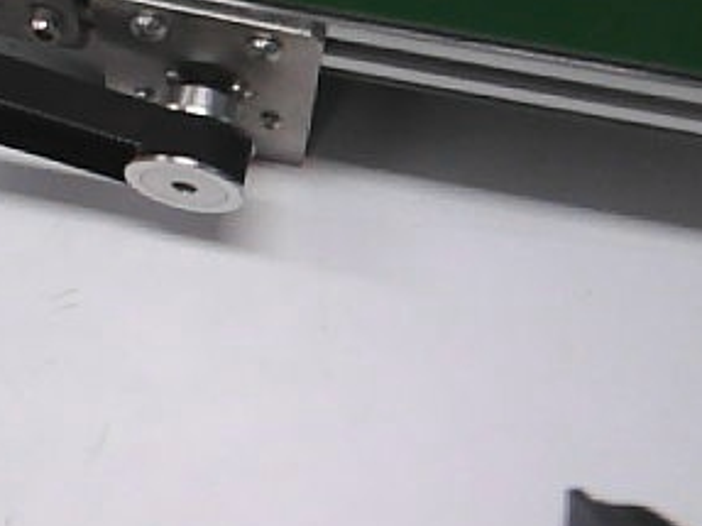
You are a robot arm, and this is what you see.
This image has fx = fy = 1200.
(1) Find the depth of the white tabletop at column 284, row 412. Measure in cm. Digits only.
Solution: 28.8
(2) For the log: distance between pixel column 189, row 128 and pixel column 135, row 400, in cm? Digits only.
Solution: 7.0
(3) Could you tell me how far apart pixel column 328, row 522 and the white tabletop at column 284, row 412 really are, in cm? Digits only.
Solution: 2.8
